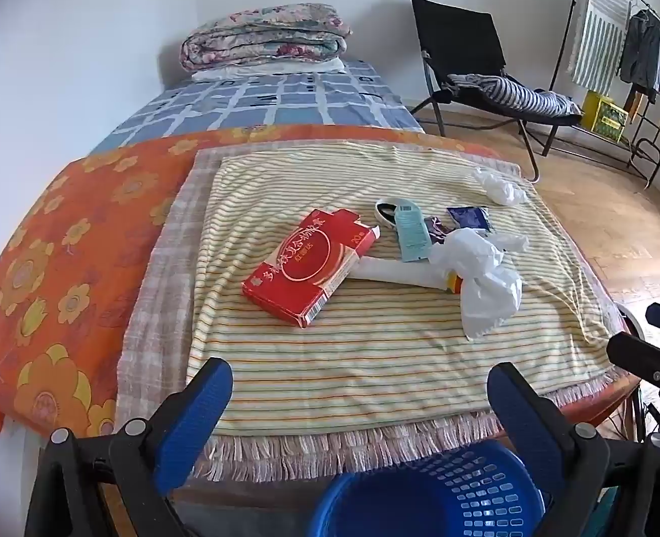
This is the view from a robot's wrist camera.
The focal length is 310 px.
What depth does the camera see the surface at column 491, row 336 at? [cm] About 29.2 cm.
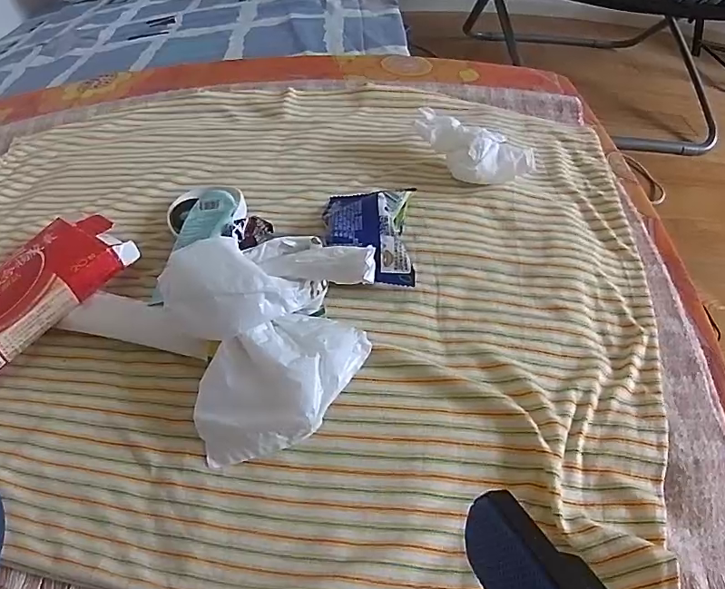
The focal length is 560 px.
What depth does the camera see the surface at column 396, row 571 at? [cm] About 22.9 cm.
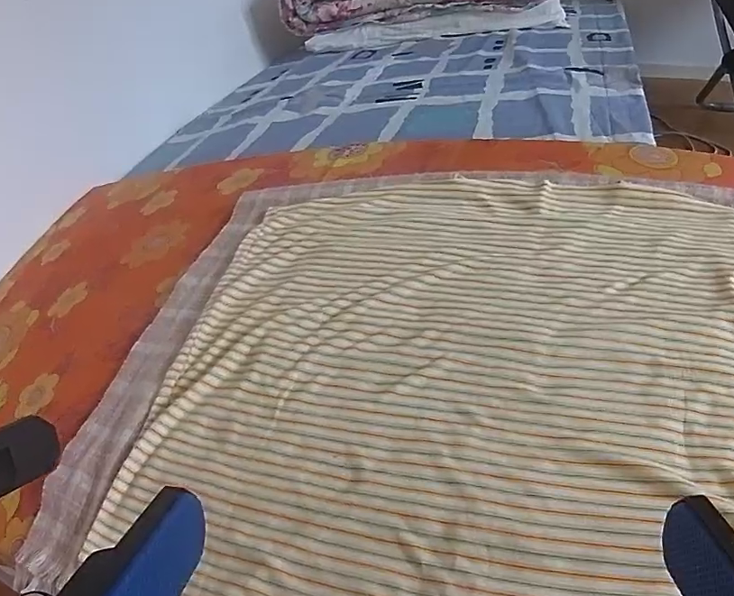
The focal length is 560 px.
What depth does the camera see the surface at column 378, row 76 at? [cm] About 111.8 cm.
